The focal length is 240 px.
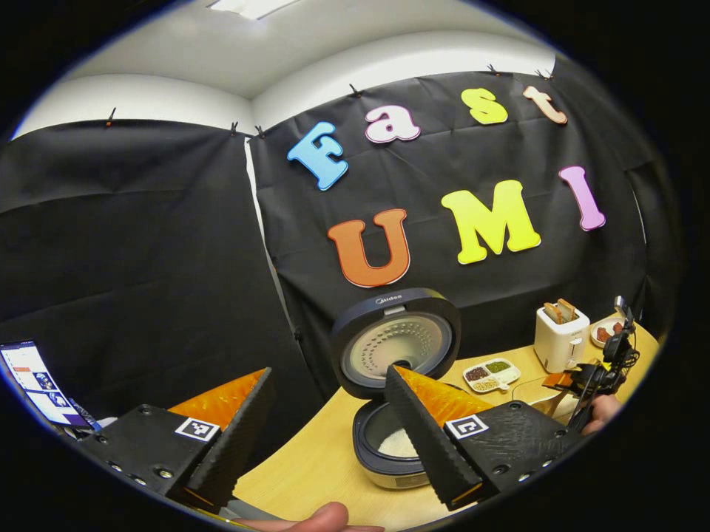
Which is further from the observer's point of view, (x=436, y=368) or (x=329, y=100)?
(x=329, y=100)

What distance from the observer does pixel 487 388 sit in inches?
17.29

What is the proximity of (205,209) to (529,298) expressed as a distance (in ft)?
3.945

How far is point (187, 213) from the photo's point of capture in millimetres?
655

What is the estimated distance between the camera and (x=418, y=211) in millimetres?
800

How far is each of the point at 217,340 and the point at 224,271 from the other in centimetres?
28.2

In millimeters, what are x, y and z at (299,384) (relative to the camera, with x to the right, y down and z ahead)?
(-234, 591, 892)

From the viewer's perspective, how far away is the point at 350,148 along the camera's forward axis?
2.795 feet

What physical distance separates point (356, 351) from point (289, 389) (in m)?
0.725

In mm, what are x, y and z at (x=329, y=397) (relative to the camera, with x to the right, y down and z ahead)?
(-110, 724, 980)

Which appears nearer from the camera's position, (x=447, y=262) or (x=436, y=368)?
(x=436, y=368)

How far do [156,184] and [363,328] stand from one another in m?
0.839

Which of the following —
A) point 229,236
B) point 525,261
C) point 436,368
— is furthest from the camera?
point 229,236

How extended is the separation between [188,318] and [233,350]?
20.8 centimetres

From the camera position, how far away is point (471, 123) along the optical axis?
0.680 metres

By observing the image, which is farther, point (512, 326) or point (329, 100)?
point (329, 100)

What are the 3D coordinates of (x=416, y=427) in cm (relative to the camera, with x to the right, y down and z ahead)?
(3.1, 8.6, 8.5)

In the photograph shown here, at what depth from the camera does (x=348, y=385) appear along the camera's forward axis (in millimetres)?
351

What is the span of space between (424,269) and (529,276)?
0.387 metres

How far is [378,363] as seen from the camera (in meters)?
0.366

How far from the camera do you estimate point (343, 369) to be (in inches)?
13.30

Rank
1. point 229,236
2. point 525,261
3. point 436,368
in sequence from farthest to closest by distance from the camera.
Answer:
point 229,236
point 525,261
point 436,368

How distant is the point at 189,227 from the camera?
659mm
